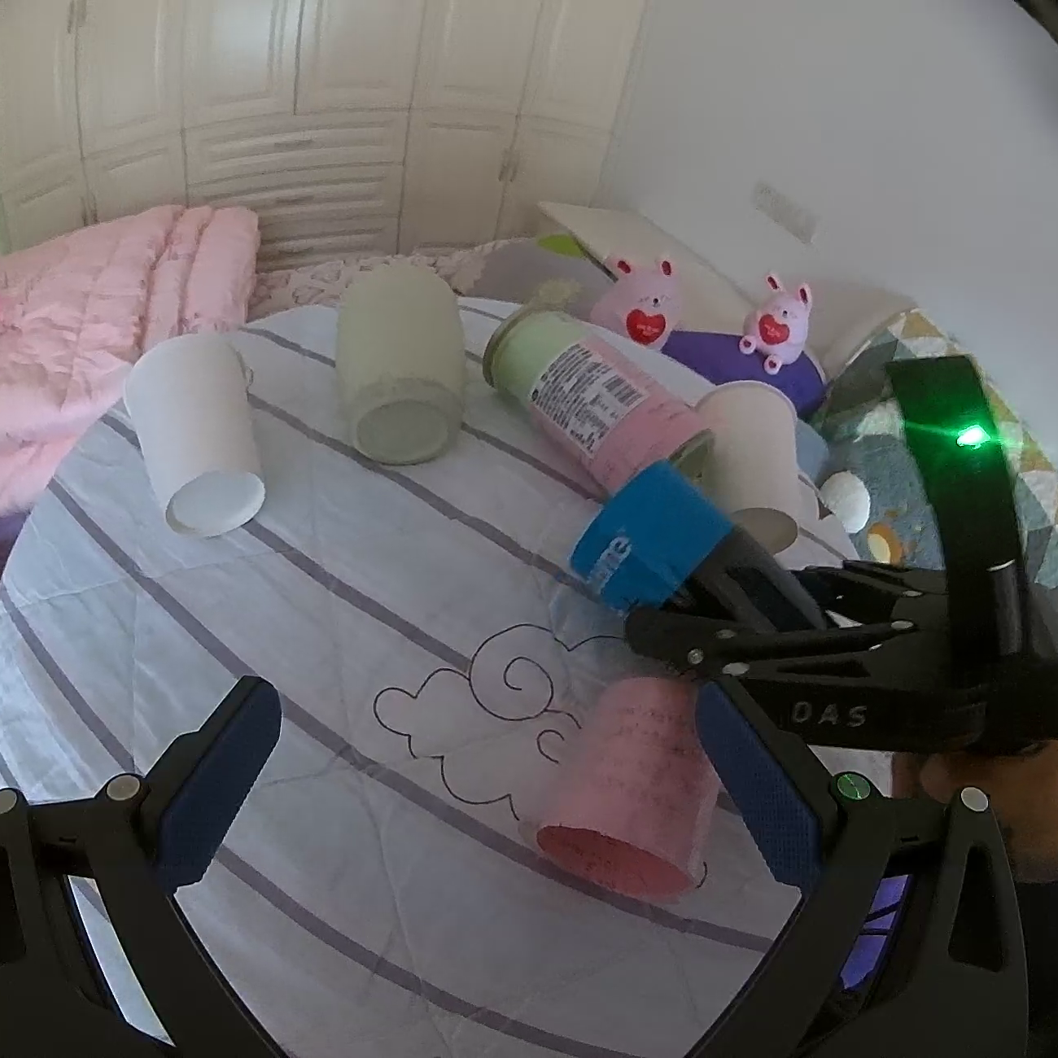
> Estimate the camera's range to the striped round table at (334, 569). Tell me briefly.
The striped round table sits about 22.8 cm away.
> How broad is the grey-green cup at (399, 373)? Tell me briefly.
Close to 7.0 cm.
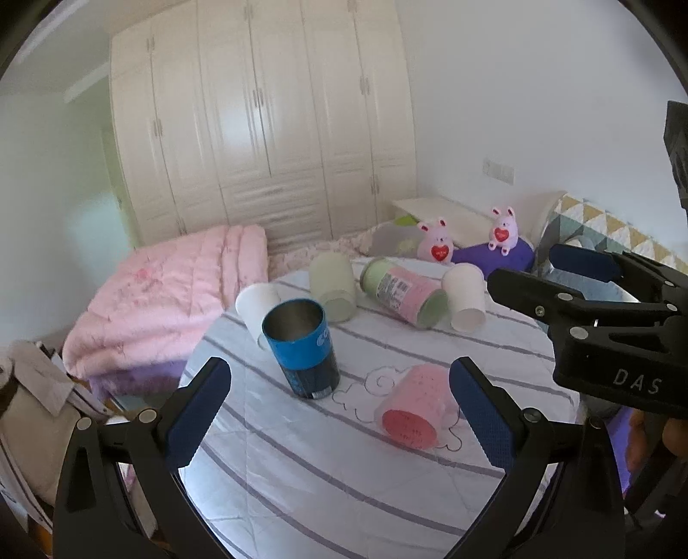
> Estimate the camera's range to the pale green cup at (333, 286). Tell me briefly.
The pale green cup at (333, 286) sits about 39.2 cm away.
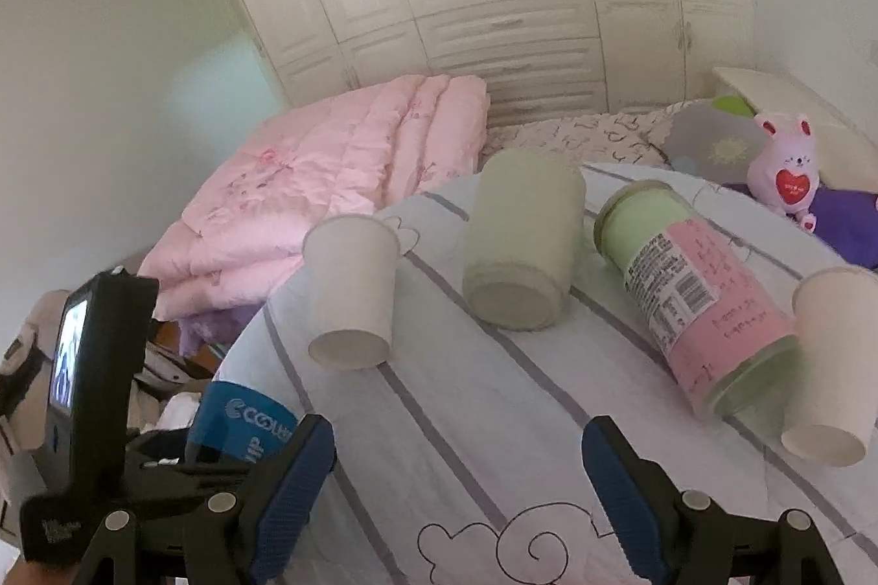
> Estimate the camera's range to the white paper cup at (354, 296). Tell me briefly.
The white paper cup at (354, 296) sits about 23.6 cm away.
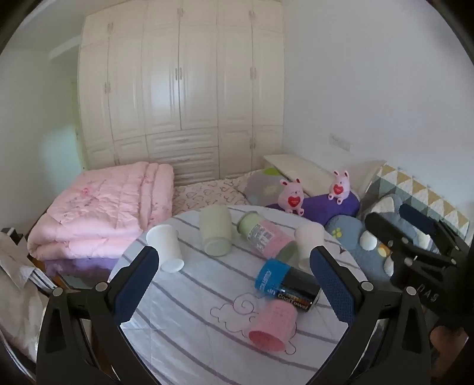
> Estimate the camera's range to the folded pink quilt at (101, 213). Tell me briefly.
The folded pink quilt sits about 76.8 cm away.
